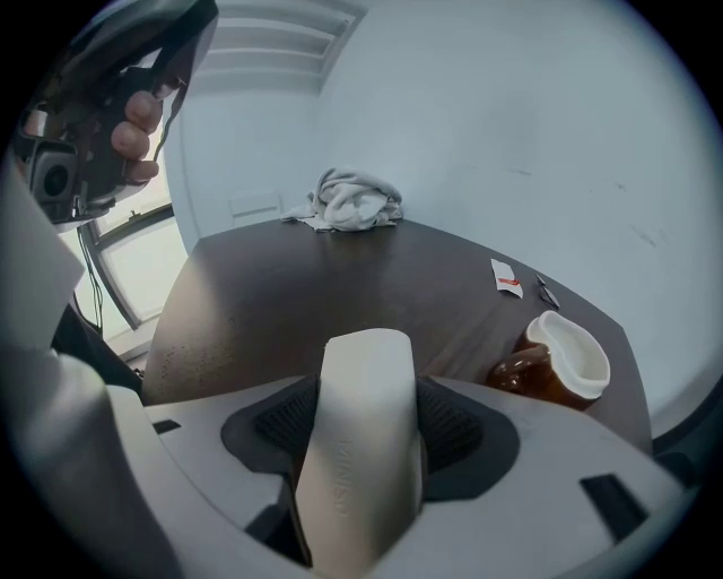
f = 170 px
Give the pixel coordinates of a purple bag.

Not in view.

Quick one: depth of the spot at pixel (390,377) in inches? Roughly is fine.

3 inches.

I need to know: is the spot at pixel (244,379) over 2.4 inches from the camera?

Yes.

does the spot at pixel (362,138) sit closer to the lens than the cream-coloured oblong case does

No.

